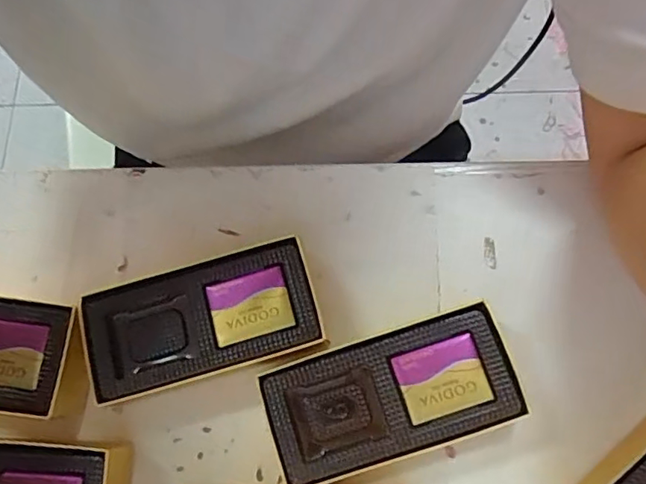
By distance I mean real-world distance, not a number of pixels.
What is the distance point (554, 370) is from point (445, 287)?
6.7 centimetres

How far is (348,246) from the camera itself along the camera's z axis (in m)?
0.30

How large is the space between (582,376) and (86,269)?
10.62 inches

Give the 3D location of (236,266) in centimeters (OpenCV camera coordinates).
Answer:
(-4.3, 1.2, 27.0)

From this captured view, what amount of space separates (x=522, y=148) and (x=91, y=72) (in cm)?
98.9

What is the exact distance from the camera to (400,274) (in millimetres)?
294

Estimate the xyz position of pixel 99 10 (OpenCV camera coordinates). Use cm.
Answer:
(-9.3, -9.6, 22.4)

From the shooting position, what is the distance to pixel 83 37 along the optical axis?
232 millimetres

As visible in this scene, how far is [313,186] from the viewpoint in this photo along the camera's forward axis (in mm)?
309

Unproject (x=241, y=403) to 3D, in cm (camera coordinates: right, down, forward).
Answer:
(-4.2, 8.4, 27.8)

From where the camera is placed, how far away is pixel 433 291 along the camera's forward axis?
289 millimetres

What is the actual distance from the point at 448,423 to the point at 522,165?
5.84 inches

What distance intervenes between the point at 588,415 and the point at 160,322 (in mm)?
215

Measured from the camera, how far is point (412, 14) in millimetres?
251

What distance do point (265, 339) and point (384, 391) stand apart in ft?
0.20

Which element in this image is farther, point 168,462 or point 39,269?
point 39,269

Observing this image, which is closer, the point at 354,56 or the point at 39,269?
the point at 354,56

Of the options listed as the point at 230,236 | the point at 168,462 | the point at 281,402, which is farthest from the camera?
the point at 230,236

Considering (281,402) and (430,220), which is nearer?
(281,402)

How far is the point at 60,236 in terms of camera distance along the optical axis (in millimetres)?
315

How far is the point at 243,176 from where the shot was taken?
12.44 inches

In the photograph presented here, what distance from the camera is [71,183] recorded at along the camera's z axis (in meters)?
0.32

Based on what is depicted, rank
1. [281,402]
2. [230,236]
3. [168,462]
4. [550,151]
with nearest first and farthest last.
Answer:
[281,402] → [168,462] → [230,236] → [550,151]
